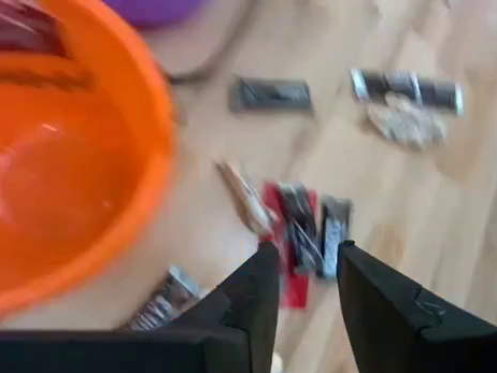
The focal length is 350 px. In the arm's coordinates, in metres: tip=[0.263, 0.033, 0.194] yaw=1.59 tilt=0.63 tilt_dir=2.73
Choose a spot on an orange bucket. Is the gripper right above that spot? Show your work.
Orange bucket: at (28, 183)
Going straight down, the gripper lands at: (221, 267)
Error right in the image ≈ -0.151 m
Error up in the image ≈ 0.062 m
Image right, in the arm's axes = (cos(yaw), sin(yaw)) = (cos(1.59), sin(1.59)) = (-0.019, 1.000)
Image up, in the arm's axes = (-sin(yaw), cos(yaw)) = (-1.000, -0.019)
Move = error right * image right + error up * image up = -0.151 * (-0.019, 1.000) + 0.062 * (-1.000, -0.019) = (-0.059, -0.152) m
New position = tip + move = (0.263, 0.033) + (-0.059, -0.152) = (0.204, -0.119) m
Length of the move = sqrt((-0.059)^2 + (-0.152)^2) = 0.163 m
Lined up (within 0.02 m)? 0.163 >= 0.02, so no
